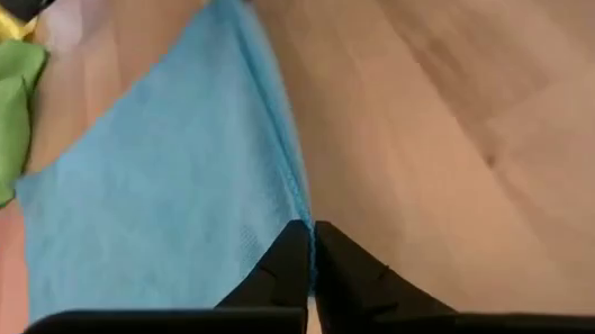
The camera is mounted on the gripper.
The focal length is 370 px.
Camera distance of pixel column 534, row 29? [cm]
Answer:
around 15 cm
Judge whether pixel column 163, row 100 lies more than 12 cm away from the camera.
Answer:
yes
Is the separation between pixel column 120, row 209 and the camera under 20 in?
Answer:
yes
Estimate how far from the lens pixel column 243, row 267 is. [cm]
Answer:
around 17 cm
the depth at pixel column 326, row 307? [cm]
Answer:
around 8 cm
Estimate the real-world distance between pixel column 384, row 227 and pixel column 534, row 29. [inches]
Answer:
around 4 in
